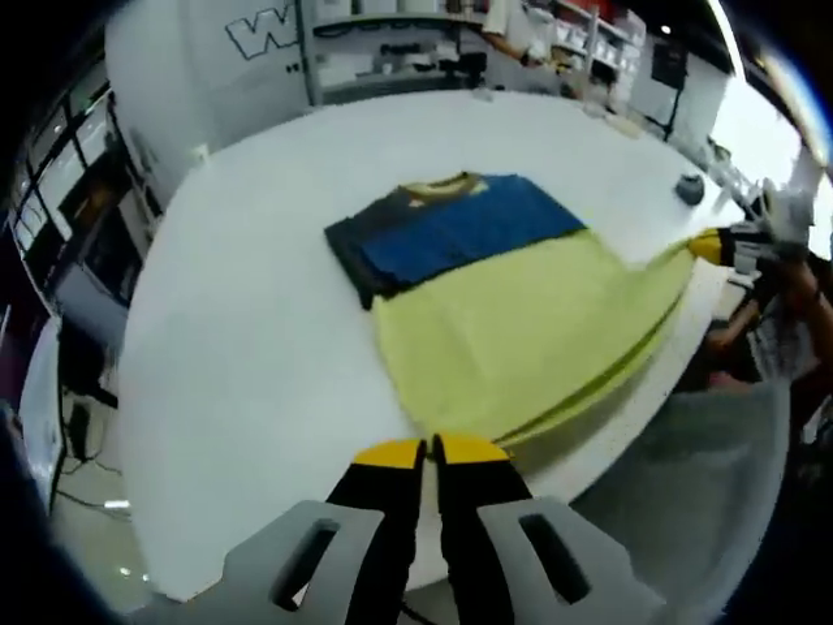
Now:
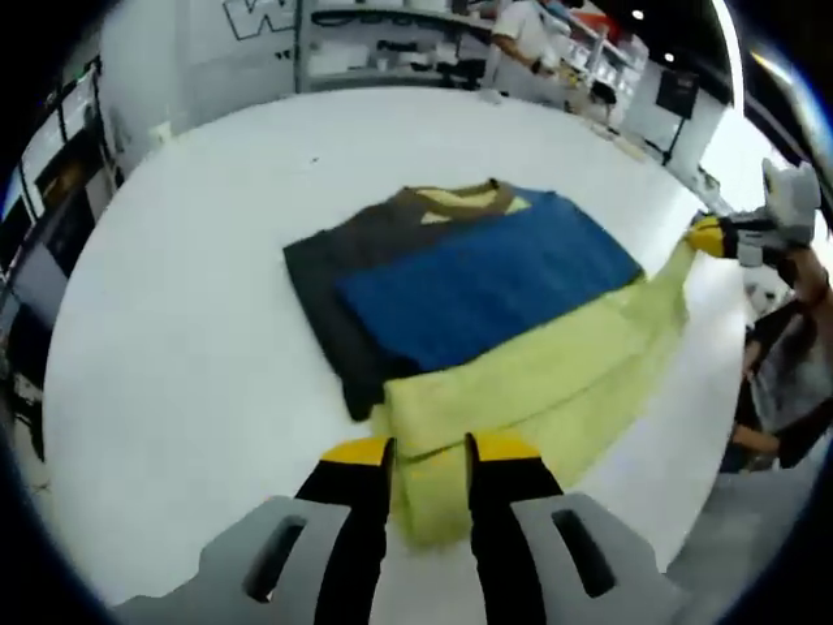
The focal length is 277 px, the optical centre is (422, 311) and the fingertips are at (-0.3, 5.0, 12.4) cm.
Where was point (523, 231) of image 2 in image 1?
[482, 205]
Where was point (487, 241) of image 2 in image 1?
[454, 214]
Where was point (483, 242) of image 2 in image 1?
[451, 215]
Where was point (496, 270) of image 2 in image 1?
[456, 230]
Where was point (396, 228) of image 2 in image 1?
[392, 211]
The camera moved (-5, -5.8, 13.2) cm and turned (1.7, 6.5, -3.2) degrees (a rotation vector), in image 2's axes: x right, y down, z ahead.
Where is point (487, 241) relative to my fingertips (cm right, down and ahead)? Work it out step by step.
Match in image 1: (454, 214)
Lens distortion: small
Without the rotation = (454, 214) rotated by (-1.7, -6.5, 3.2) degrees = (427, 225)
Parallax in x = 427 - 487 = -60 px
Pixels from centre = 427 - 422 = 5 px
Depth = (focal length · move right - pixels from centre · move ahead) / parallax = (277 · (-5) - 5 · 13.2) / (-60) = (-1385 - 66) / (-60) = -1451 / (-60) = 24.2 cm
Right of the camera ≈ 5.9 cm
Down from the camera ≈ -6.4 cm
Offset = (right, down, depth) - fingertips = (5.9, -6.4, 24.2) - (-0.3, 5.0, 12.4) = (6.2, -11.4, 11.8) cm
Would closing now pinch that exact spot? no
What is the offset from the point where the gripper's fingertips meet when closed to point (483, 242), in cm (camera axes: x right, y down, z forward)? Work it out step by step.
Match in image 1: (451, 215)
Lens distortion: small
Without the rotation = (451, 215) rotated by (-1.7, -6.5, 3.2) degrees = (424, 226)
Parallax in x = 424 - 483 = -59 px
Pixels from centre = 424 - 422 = 2 px
Depth = (focal length · move right - pixels from centre · move ahead) / parallax = (277 · (-5) - 2 · 13.2) / (-59) = (-1385 - 26.4) / (-59) = -1411.4 / (-59) = 23.9 cm
Right of the camera ≈ 5.5 cm
Down from the camera ≈ -6.2 cm
Offset = (right, down, depth) - fingertips = (5.5, -6.2, 23.9) - (-0.3, 5.0, 12.4) = (5.8, -11.2, 11.5) cm
Would closing now pinch that exact spot? no
